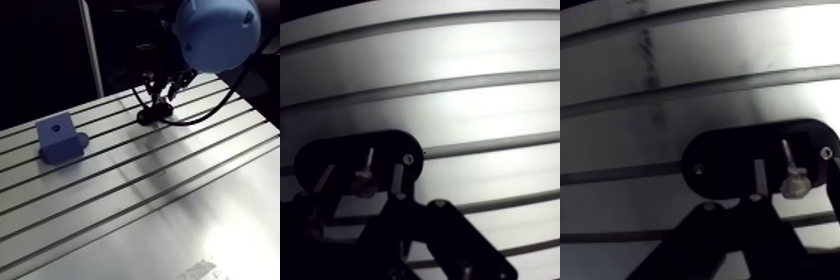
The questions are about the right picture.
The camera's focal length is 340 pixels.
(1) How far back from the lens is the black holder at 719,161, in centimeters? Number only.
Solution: 21.6
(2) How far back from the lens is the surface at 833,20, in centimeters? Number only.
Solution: 19.5
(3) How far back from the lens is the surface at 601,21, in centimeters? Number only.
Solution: 21.8
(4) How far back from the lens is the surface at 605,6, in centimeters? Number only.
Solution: 21.5
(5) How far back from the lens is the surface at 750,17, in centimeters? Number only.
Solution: 20.3
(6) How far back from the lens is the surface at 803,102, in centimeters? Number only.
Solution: 20.9
